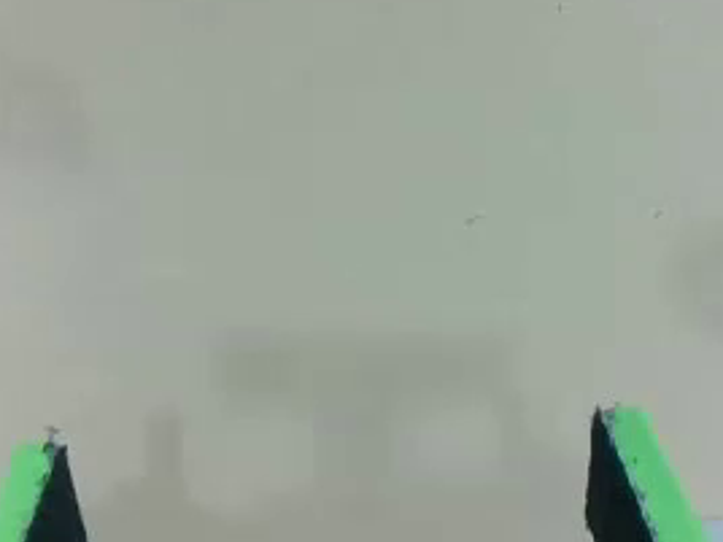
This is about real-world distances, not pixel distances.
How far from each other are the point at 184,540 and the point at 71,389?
0.05 metres

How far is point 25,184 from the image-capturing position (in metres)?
0.26

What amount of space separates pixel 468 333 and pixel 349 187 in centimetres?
5.4

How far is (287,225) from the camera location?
0.27 meters

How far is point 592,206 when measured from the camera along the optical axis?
0.28 m

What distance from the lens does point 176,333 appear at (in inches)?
10.26

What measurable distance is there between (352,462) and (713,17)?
0.601 ft

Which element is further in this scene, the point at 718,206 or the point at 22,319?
the point at 718,206

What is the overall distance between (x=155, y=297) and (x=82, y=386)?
32mm

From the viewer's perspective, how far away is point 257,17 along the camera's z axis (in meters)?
0.27

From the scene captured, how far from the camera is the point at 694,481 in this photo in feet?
0.94

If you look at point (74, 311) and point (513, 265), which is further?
point (513, 265)

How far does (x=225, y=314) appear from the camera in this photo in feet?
0.86

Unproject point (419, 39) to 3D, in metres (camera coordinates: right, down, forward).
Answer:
(0.017, -0.068, 0.279)

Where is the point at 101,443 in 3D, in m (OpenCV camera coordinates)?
(-0.070, 0.048, 0.255)

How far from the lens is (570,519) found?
0.28m

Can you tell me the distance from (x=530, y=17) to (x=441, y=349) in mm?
104

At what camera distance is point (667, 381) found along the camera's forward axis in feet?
0.94

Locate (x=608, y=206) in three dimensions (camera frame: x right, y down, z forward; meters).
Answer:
(0.075, -0.019, 0.287)

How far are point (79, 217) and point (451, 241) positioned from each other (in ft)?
0.34

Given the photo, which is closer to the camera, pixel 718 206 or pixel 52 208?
pixel 52 208
